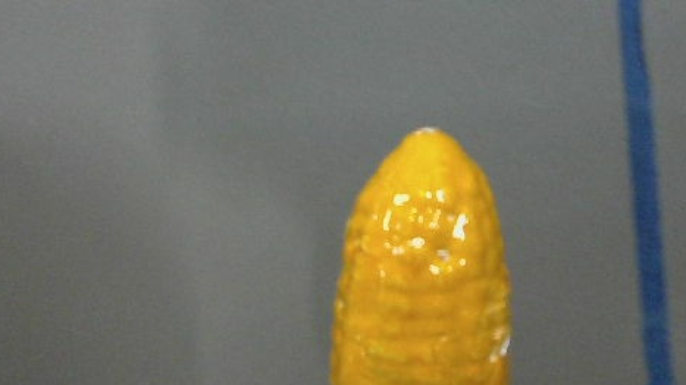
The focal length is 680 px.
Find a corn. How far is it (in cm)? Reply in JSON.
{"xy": [420, 378], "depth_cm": 12.6}
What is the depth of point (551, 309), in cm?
26.5
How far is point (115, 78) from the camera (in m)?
0.300
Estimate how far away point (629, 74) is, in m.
0.264
